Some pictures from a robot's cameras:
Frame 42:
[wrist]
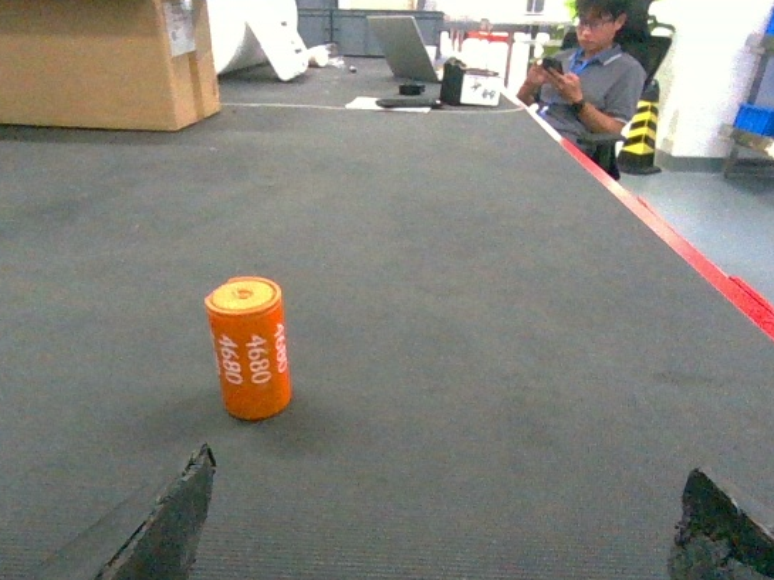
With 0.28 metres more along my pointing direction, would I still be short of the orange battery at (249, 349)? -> no
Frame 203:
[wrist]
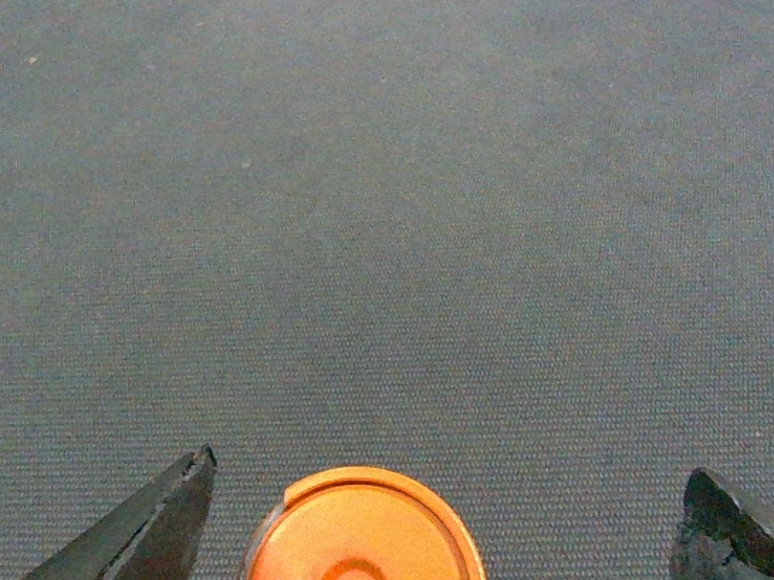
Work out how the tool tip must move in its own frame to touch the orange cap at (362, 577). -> 0.011 metres to the left; 0.015 metres down; 0.011 metres back
